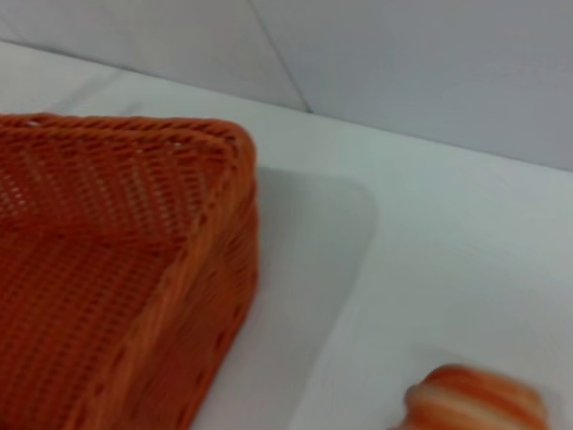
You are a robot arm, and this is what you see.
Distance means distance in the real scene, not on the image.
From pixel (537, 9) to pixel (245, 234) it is 170 millimeters.
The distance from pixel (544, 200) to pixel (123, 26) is 352 millimeters.
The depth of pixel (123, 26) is 529 millimeters.
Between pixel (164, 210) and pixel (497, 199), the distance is 197 millimeters.
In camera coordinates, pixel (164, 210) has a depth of 406 millimeters.
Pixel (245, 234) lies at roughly 337 millimeters from the camera.
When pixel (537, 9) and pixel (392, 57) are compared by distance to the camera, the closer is pixel (537, 9).
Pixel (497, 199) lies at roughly 359 millimeters from the camera.
